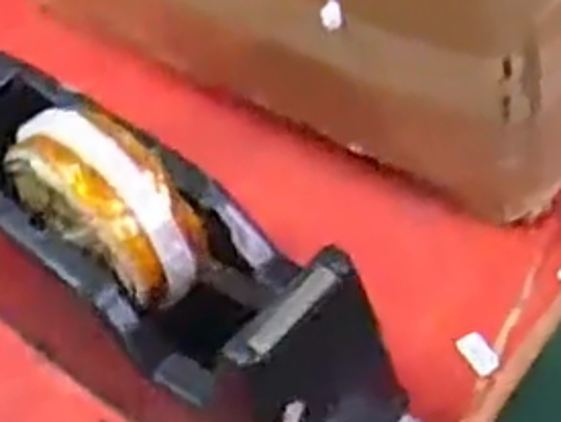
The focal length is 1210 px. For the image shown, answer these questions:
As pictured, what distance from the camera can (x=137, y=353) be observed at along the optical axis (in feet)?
1.464

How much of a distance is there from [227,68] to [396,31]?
0.111 metres

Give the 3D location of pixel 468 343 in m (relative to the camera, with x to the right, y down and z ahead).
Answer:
(0.076, 0.054, 0.486)

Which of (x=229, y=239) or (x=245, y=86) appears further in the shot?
(x=245, y=86)

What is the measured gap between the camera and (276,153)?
1.819ft

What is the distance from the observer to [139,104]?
1.931ft

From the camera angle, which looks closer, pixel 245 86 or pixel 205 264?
pixel 205 264

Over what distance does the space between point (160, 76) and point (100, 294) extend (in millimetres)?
165

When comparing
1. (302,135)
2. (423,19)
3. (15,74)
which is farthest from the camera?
(302,135)

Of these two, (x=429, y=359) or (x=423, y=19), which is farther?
(x=429, y=359)

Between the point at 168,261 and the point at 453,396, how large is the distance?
128 millimetres

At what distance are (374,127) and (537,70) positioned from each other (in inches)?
3.49

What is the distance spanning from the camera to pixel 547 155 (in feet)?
1.595

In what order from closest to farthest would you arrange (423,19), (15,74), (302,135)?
1. (423,19)
2. (15,74)
3. (302,135)

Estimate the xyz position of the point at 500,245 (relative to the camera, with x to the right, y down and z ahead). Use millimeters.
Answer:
(94, 14, 512)

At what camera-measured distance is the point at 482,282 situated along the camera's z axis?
1.657 ft

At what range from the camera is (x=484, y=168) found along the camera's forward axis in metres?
0.493

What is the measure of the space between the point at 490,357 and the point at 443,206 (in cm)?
7.5

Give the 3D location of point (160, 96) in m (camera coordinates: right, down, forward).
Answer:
(-0.056, -0.053, 0.584)

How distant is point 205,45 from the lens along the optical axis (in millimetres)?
545

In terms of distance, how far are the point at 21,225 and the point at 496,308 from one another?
0.191 m

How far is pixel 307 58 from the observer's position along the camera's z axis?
0.499 m

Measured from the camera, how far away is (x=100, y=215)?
431 millimetres
